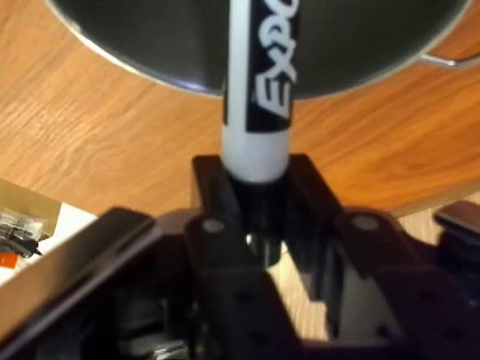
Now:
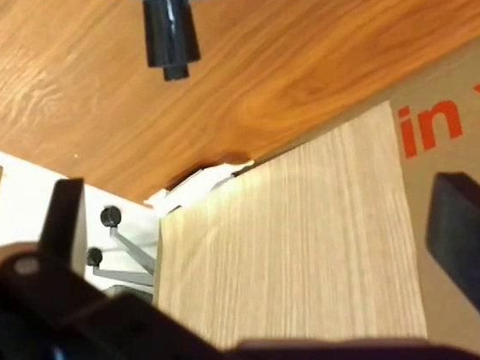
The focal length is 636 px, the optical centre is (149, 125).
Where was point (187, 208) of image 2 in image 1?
hidden
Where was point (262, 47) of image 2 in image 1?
[354, 117]
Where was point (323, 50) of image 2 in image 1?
[431, 125]
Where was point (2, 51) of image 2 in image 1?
[52, 104]
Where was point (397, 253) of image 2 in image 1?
out of view
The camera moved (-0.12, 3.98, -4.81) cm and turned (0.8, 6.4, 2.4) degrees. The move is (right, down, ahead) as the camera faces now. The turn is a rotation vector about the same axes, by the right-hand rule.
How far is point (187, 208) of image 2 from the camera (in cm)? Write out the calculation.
Match in image 1: hidden, so can't triangulate
Depth ≈ 49.5 cm
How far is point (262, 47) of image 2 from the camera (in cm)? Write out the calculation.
Match in image 1: (354, 117)
Lens distortion: small
Without the rotation = (354, 117) rotated by (-0.8, -6.4, -2.4) degrees = (278, 119)
Shift in y = 119 - 47 = 72 px
Pixels from centre = 119 - 125 = -6 px
Depth = (focal length · move down - pixels from centre · move ahead) / shift = (636 · 3.98 - (-6) · (-4.81)) / 72 = (2531.28 - 28.86) / 72 = 2502.42 / 72 = 34.8 cm
